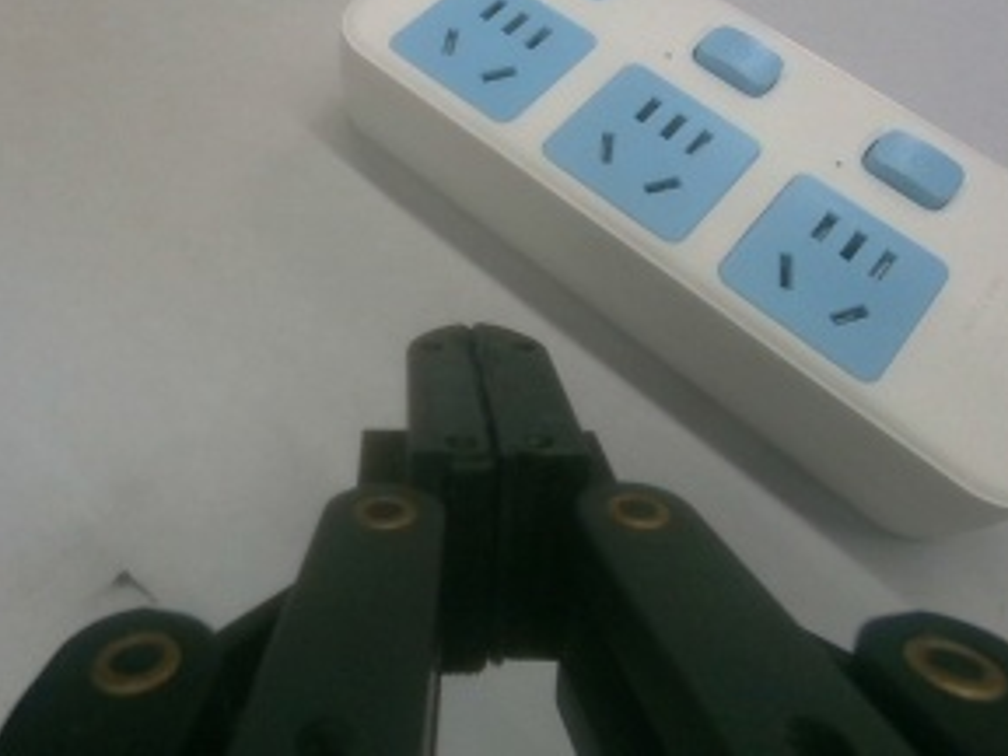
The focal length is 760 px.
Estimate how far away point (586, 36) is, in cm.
16.6
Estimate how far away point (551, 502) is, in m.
0.082
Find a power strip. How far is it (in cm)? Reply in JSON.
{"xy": [712, 180], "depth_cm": 15.1}
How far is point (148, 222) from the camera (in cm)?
17.8
